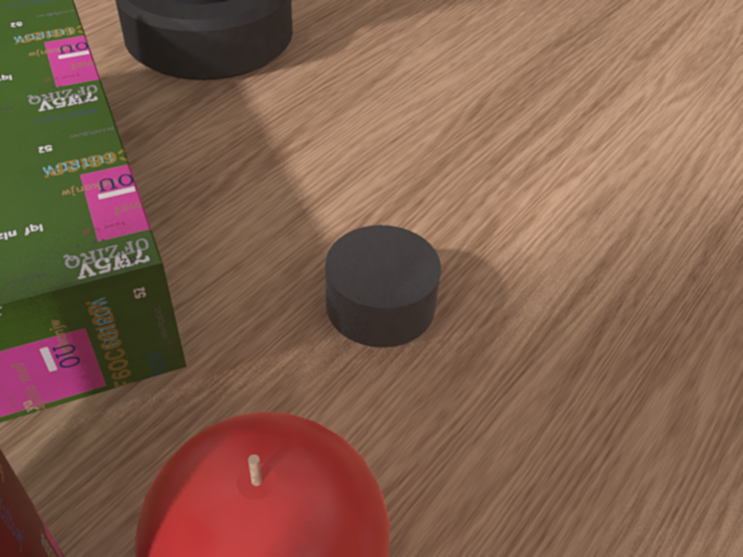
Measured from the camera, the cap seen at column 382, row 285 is twenty-nine centimetres away.
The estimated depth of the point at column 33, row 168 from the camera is twenty-eight centimetres.
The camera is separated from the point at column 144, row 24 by forty centimetres.
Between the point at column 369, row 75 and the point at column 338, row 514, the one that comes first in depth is the point at column 338, row 514.
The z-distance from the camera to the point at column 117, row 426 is twenty-seven centimetres.
